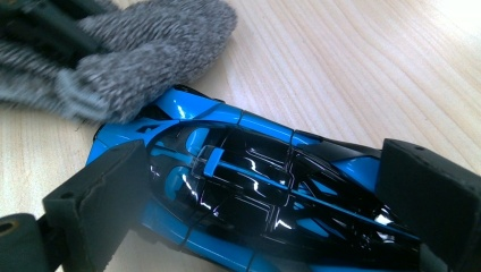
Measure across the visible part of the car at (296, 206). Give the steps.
Physical size ≈ 13.6 cm
Edge pixels: (94, 140), (418, 247)
Size in the image = sqrt((418 - 94)^2 + (247 - 140)^2) = 341 px
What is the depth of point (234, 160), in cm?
9.0
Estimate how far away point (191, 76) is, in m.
0.131
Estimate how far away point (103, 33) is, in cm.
12.5
